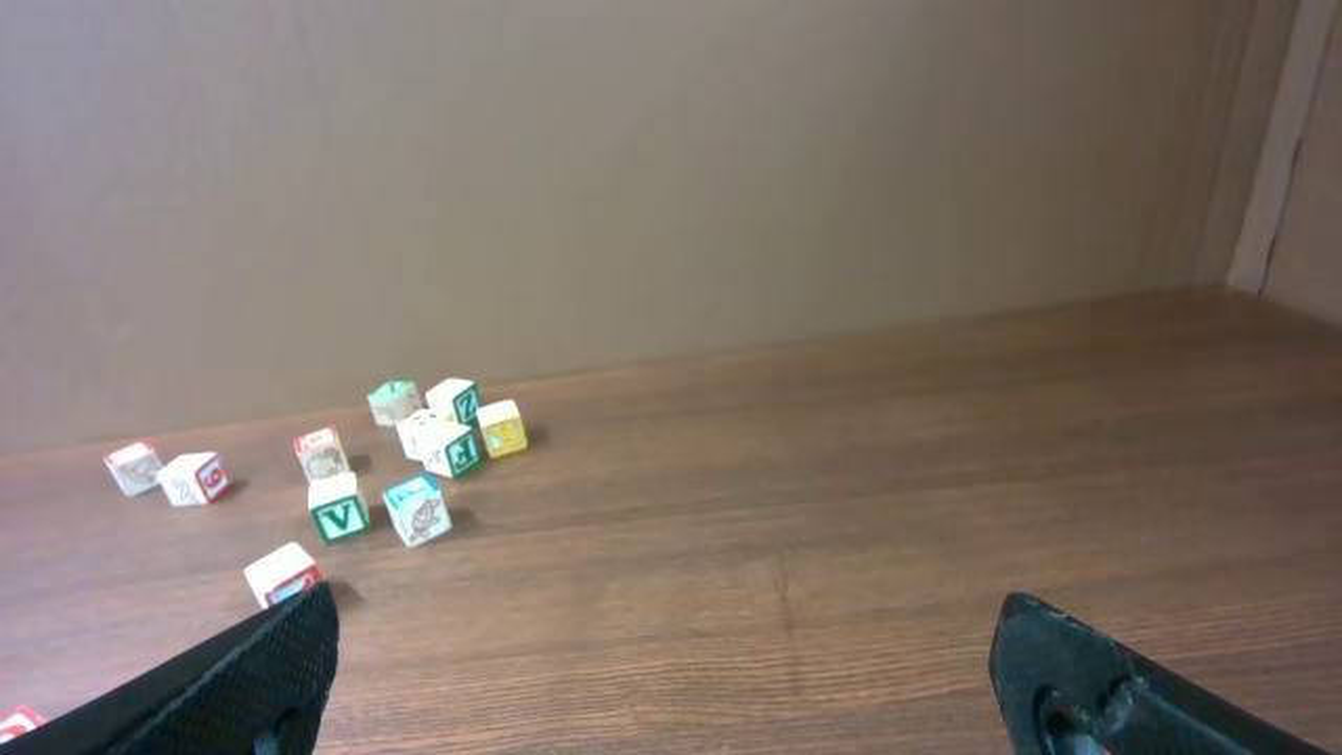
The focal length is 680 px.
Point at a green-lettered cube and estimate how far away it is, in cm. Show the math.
Position in the image: (338, 506)
Edge pixels: (328, 478), (347, 536)
Apparent size = √((347 − 328)² + (536 − 478)²) = 61 px
True size ≈ 4.0 cm
Distance from the camera = focal length × true size / apparent size = 680 × 4.0 / 61 = 44.6 cm
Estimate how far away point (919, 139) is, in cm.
55.5
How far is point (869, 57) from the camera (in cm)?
52.6
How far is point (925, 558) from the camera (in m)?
0.354
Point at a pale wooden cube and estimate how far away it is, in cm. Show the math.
Position in the image: (416, 504)
Edge pixels: (404, 480), (432, 537)
Apparent size = √((432 − 404)² + (537 − 480)²) = 64 px
True size ≈ 3.9 cm
Distance from the camera = focal length × true size / apparent size = 680 × 3.9 / 64 = 41.4 cm
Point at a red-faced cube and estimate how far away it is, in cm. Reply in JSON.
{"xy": [282, 575], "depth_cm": 36.6}
